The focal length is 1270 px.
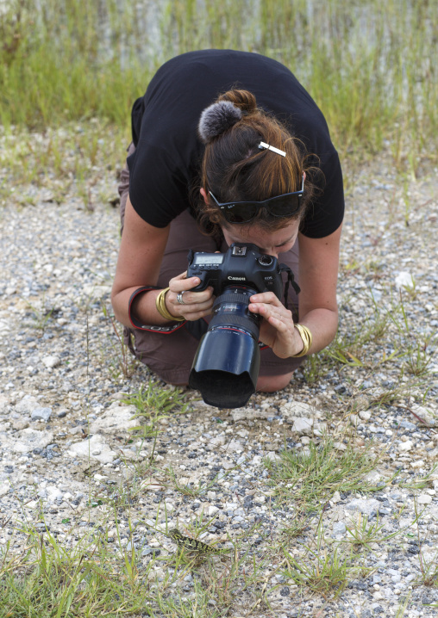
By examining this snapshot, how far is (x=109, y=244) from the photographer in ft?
21.7

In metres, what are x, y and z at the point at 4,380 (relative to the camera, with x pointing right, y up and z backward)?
(-0.81, -0.27, -4.81)

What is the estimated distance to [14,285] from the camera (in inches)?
237

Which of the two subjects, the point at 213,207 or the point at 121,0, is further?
the point at 121,0

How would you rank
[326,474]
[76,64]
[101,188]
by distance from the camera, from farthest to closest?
1. [76,64]
2. [101,188]
3. [326,474]

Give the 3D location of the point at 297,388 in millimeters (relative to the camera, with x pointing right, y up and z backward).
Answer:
(292, -299, -4750)

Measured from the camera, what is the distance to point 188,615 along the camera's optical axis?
3041mm

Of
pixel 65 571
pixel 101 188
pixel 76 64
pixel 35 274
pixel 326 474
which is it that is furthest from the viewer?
pixel 76 64

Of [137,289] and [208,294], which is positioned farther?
[137,289]

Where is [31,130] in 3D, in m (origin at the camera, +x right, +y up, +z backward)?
(-1.27, 1.21, -8.56)

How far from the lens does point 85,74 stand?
934 centimetres

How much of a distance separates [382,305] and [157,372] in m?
1.25

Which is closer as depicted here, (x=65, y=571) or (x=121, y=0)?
(x=65, y=571)

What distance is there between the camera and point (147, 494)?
3.81m

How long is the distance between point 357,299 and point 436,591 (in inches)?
102

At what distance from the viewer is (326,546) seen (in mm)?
3439

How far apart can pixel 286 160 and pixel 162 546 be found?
1097 mm

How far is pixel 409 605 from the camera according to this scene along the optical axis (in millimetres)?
3111

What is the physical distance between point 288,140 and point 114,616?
1338 mm

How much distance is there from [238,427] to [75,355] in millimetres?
1022

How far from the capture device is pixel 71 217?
7059mm

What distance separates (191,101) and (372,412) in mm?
1321

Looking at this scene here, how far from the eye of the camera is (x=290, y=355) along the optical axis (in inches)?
155
